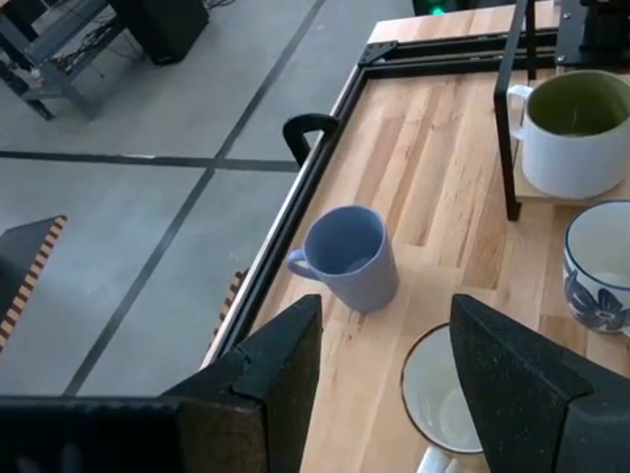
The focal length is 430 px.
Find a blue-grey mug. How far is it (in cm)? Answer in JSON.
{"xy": [343, 258], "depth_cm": 47.8}
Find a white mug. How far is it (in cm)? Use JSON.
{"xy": [629, 242], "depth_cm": 35.6}
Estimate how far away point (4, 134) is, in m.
3.384
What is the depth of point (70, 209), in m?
2.475
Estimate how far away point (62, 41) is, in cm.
290.3
